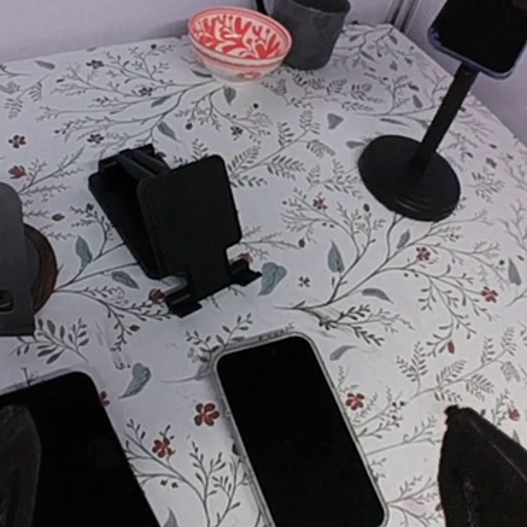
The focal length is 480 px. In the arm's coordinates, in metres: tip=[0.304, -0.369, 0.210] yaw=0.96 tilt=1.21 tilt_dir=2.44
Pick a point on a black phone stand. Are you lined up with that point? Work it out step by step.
Black phone stand: at (175, 216)
Spot straight below the gripper: (162, 518)
Offset right in the picture ≈ -0.010 m, after correcting for the viewing angle (in raw pixels, the point is right of the landing spot)
Offset up in the picture ≈ 0.183 m
Picture right, in the arm's axes = (cos(yaw), sin(yaw)) = (cos(0.96), sin(0.96)) = (0.574, 0.819)
Picture up, in the arm's axes = (-sin(yaw), cos(yaw)) = (-0.819, 0.574)
Move = offset right × picture right + offset up × picture up = -0.010 × (0.574, 0.819) + 0.183 × (-0.819, 0.574) = (-0.156, 0.097) m
New position = tip + move = (0.304, -0.369) + (-0.156, 0.097) = (0.148, -0.272) m
Distance to move = √((-0.156)² + 0.097²) = 0.184 m
Lined up (within 0.02 m)? 0.184 ≥ 0.02, so no
